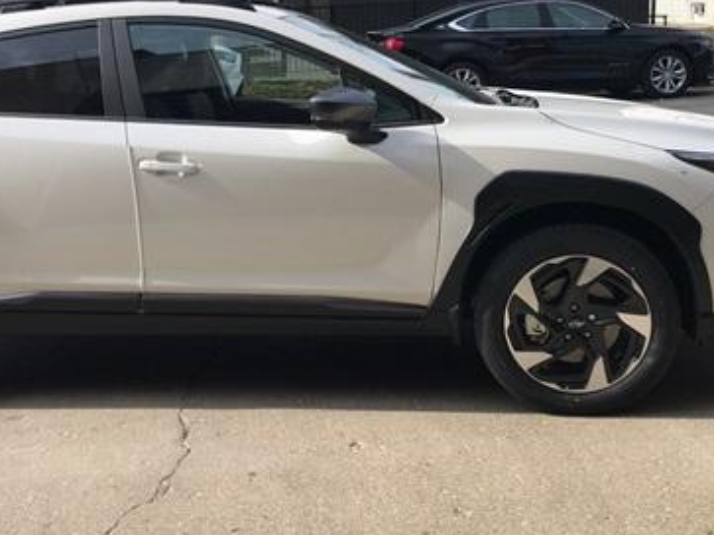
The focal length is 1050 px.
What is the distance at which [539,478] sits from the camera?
3.76 meters

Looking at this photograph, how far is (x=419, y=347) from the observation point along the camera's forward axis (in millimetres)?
5228

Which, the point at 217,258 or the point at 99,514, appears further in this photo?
the point at 217,258

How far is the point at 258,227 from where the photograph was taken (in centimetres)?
417

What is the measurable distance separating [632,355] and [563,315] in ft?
1.02

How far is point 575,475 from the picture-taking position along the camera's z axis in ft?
12.4

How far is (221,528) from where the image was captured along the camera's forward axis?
342 centimetres

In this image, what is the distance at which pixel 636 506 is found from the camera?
357 cm

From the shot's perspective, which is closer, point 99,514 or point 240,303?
point 99,514

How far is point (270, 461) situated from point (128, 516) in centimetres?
60

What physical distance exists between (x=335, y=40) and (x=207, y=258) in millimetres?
1055

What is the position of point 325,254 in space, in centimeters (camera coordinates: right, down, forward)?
(-13, -5, 419)

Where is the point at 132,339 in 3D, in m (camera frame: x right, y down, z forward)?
(-1.15, 0.37, 5.38)

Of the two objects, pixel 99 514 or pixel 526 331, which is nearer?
pixel 99 514

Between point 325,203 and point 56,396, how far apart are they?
1516 mm

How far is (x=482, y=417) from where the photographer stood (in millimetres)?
4306

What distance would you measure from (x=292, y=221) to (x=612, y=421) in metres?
1.49

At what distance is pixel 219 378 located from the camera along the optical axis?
4.77 meters

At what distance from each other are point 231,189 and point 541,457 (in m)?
1.55

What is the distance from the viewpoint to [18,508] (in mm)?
3552

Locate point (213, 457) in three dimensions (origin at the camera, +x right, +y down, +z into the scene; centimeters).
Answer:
(-54, 71, 393)
